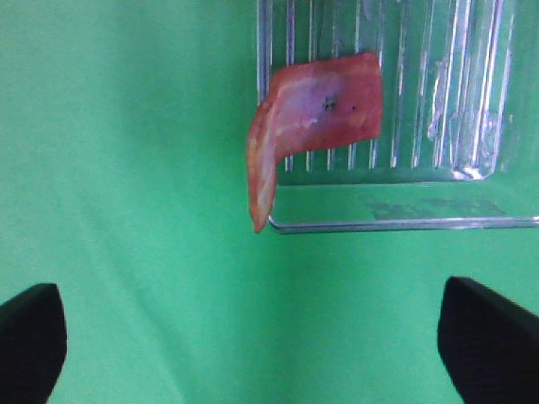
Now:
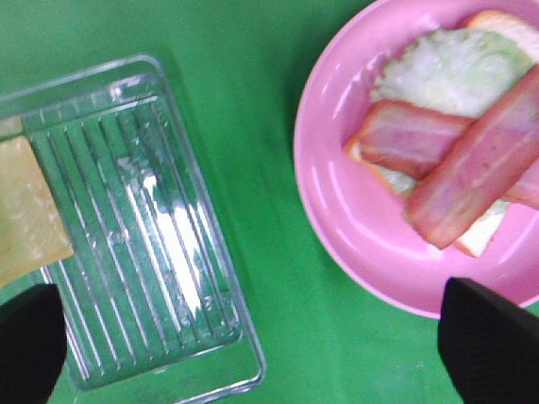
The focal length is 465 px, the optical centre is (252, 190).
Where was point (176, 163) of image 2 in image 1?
out of view
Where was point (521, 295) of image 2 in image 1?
out of view
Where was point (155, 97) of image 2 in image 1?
out of view
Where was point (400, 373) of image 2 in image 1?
out of view
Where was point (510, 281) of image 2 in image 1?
out of view
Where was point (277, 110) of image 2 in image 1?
out of view
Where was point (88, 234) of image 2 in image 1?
out of view
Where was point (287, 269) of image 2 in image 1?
out of view
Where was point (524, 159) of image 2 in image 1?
out of view
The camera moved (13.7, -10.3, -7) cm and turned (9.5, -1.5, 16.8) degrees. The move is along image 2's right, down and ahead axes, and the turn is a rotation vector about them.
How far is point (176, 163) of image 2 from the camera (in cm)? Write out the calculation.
Same point in image 1: out of view, so can't triangulate
Depth ≈ 30.2 cm
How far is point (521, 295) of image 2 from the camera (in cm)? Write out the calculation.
Same point in image 1: out of view, so can't triangulate
Depth ≈ 29.9 cm
